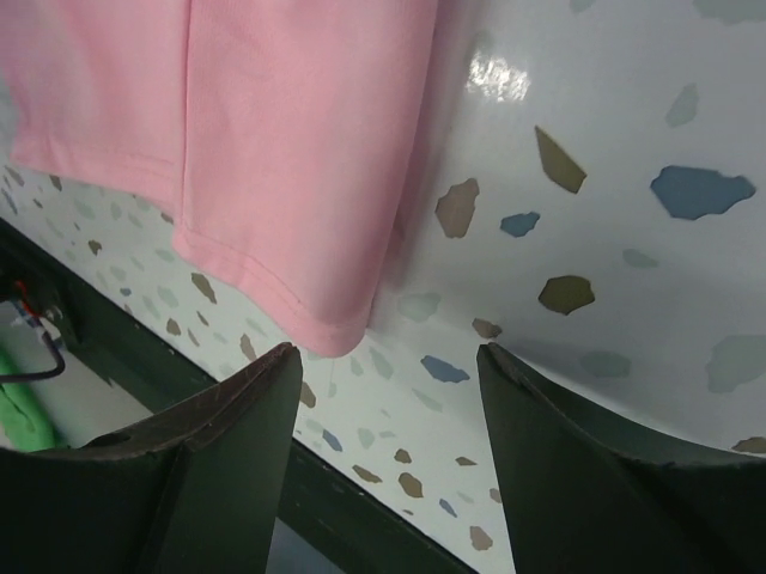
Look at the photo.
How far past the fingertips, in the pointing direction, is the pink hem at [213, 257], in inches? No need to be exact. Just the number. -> 2
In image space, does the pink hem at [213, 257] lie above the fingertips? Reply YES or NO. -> YES
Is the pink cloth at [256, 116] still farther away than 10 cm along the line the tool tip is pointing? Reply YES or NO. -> NO
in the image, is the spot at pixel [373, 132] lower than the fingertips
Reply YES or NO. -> NO
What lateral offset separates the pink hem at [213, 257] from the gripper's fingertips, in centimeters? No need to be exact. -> 7 to the left
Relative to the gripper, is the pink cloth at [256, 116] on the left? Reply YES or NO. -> YES
